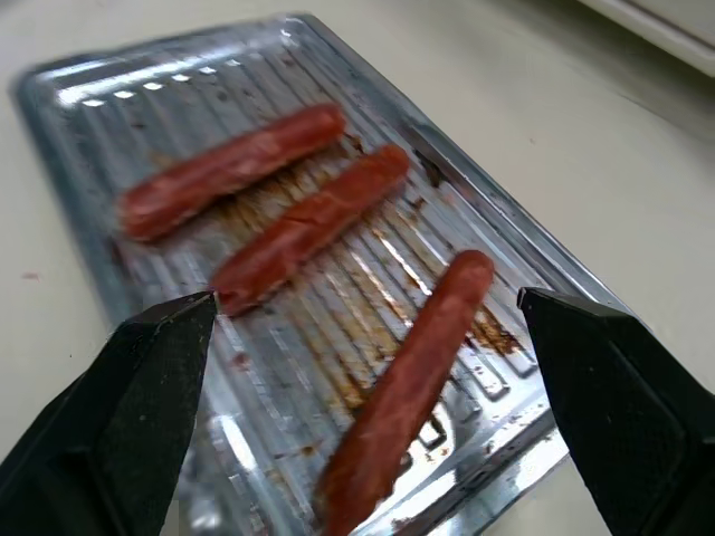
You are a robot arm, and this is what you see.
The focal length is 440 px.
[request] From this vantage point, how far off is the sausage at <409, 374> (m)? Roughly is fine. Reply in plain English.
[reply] Relative to the camera, the sausage at <409, 374> sits at a depth of 0.13 metres.
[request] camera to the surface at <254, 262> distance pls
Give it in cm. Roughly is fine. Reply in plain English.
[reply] The camera is separated from the surface at <254, 262> by 14 centimetres.
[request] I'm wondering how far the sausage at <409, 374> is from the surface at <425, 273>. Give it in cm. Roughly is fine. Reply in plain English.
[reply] The vector from the surface at <425, 273> to the sausage at <409, 374> has a length of 4 centimetres.
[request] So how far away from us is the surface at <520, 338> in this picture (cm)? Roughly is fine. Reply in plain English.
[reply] The depth of the surface at <520, 338> is 14 centimetres.
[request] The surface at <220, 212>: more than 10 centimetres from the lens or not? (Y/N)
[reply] Y
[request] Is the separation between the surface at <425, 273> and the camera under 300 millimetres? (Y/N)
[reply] Y
